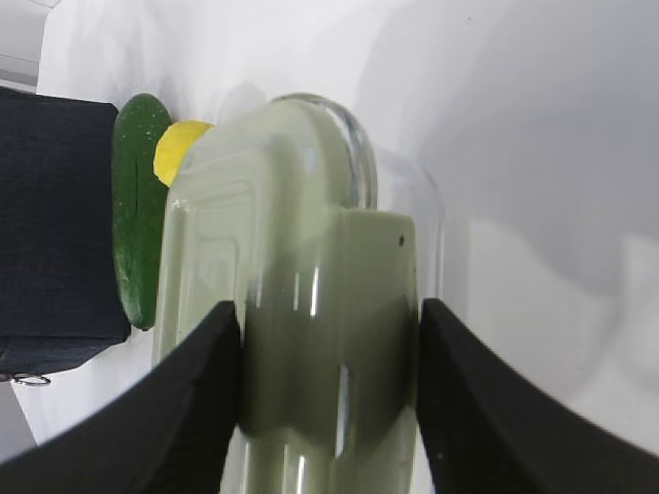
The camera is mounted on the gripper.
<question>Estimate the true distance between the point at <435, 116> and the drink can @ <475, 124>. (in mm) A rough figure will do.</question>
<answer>I don't see a drink can.</answer>
<question>depth of the point at <526, 342>
(in mm) A rough figure will do.</question>
<answer>170 mm.</answer>
<question>Give a pixel on a cucumber, and its distance along the optical axis in mm.</question>
<answer><139, 207>, 361 mm</answer>
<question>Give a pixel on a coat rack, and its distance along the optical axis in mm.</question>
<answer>I don't see any coat rack in this image.</answer>
